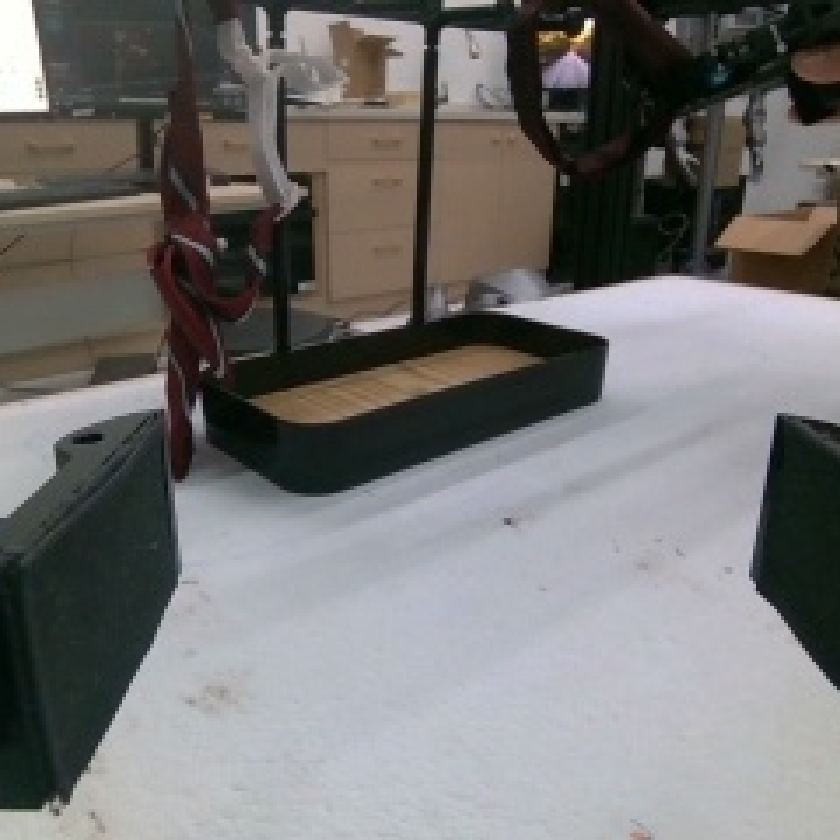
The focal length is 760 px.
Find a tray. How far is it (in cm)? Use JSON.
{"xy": [390, 376], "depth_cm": 41.5}
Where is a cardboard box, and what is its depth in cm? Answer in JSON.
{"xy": [810, 250], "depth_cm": 206.4}
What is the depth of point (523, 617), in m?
0.229
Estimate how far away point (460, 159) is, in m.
3.095
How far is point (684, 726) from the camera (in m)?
0.187
